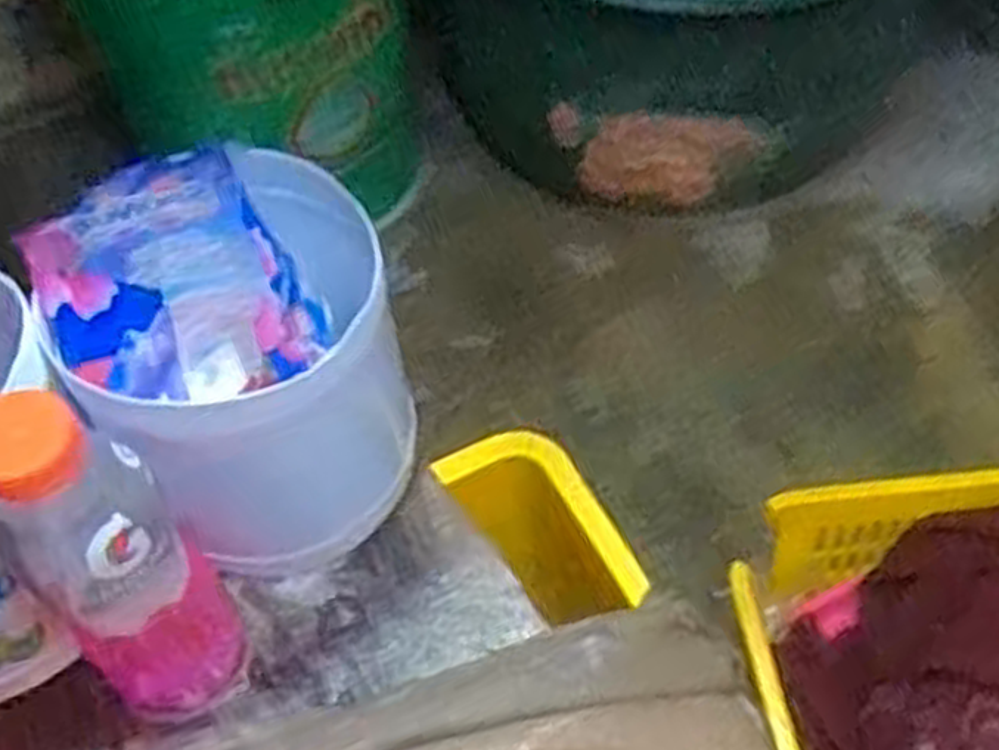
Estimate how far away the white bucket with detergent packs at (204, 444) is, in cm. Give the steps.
Edge pixels: (174, 156), (292, 573)
Physical size ≈ 21.1 cm
Size in pixels = √((292 - 174)² + (573 - 156)²) = 433 px
Focal length ≈ 1140 px
Depth = focal length · physical size / size in pixels = 1140 · 21.1 / 433 = 55.6 cm
